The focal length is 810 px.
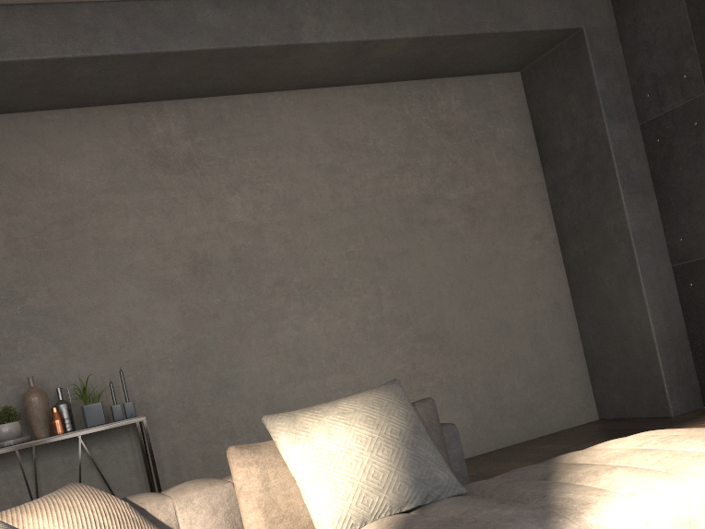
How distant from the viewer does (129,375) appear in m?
4.90

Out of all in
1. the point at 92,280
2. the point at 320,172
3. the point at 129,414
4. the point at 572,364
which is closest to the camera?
the point at 129,414

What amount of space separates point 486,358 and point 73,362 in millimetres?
2887

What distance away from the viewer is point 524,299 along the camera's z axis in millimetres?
6165

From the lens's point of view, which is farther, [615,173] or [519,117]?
[519,117]

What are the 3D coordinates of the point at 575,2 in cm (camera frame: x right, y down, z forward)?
(153, -179, 588)

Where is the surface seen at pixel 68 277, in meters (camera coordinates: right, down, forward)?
(-1.71, 0.08, 4.87)

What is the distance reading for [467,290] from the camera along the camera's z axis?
5.98 metres

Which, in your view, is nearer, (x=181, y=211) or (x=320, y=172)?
(x=181, y=211)

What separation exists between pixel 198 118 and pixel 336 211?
110 centimetres

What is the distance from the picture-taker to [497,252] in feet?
20.2

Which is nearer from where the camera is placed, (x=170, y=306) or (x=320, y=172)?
(x=170, y=306)

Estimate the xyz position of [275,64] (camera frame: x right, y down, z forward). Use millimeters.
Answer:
(-481, -1228, 5171)

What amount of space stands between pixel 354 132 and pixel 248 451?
3610mm

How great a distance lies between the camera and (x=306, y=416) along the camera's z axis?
8.69ft

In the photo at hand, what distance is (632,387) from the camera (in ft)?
19.3

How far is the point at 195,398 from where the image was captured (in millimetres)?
5031

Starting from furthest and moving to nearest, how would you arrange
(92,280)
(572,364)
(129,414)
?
(572,364)
(92,280)
(129,414)

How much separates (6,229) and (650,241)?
4.22m

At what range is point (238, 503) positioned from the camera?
261 centimetres

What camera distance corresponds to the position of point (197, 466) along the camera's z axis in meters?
4.95

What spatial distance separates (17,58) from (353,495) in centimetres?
307

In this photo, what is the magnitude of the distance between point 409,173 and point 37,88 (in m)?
2.57
